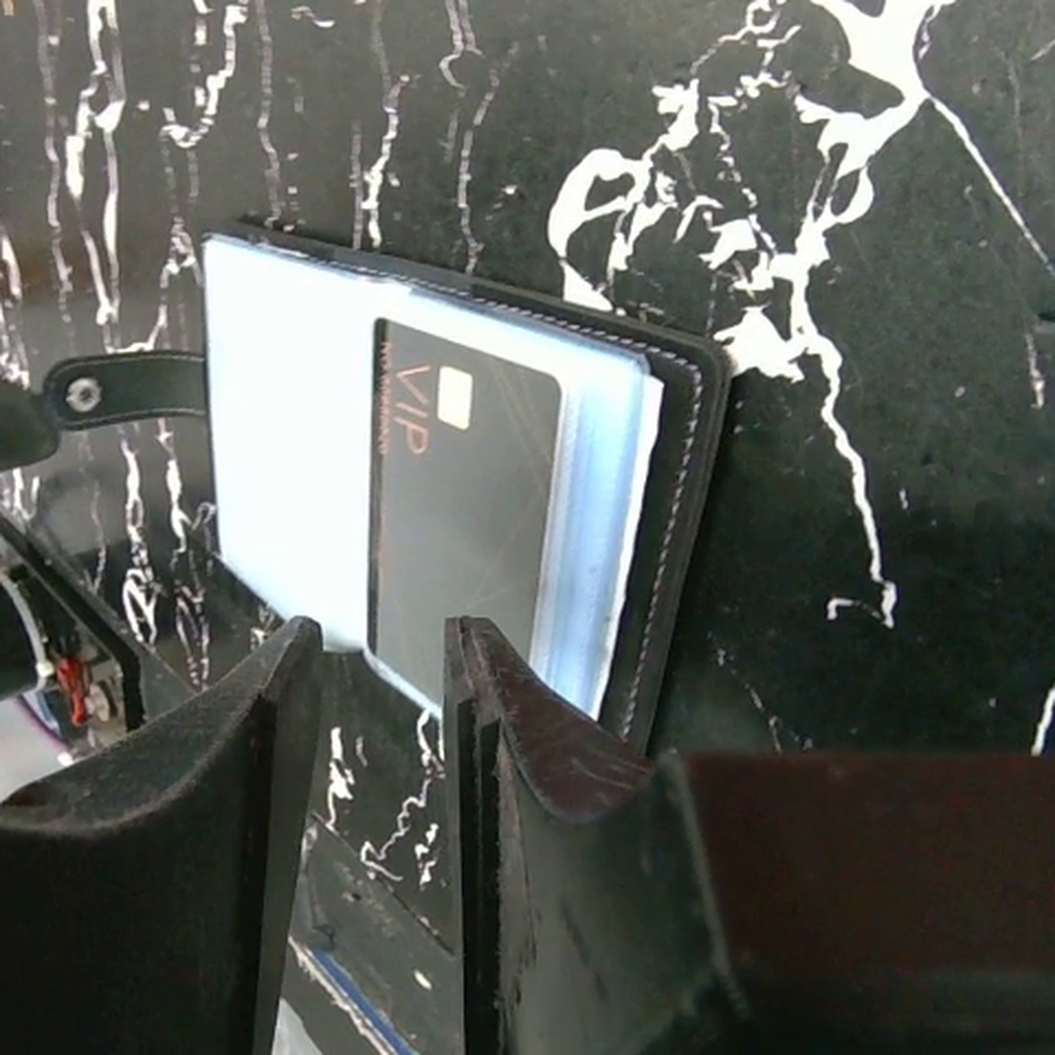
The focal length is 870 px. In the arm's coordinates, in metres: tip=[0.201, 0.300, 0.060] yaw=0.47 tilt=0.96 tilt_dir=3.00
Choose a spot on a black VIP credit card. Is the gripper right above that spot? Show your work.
Black VIP credit card: pixel (467, 418)
Spot straight below the gripper: (515, 578)
Gap right in the image ≈ -0.014 m
Gap up in the image ≈ 0.030 m
Image right, in the arm's axes = (cos(yaw), sin(yaw)) = (cos(0.47), sin(0.47)) = (0.892, 0.453)
Image up, in the arm's axes = (-sin(yaw), cos(yaw)) = (-0.453, 0.892)
Move = gap right × image right + gap up × image up = -0.014 × (0.892, 0.453) + 0.030 × (-0.453, 0.892) = (-0.026, 0.020) m
Goal = tip + move = (0.201, 0.300) + (-0.026, 0.020) = (0.175, 0.320) m
Length of the move = √((-0.026)² + 0.020²) = 0.033 m
Lined up (within 0.02 m)? 0.033 ≥ 0.02, so no
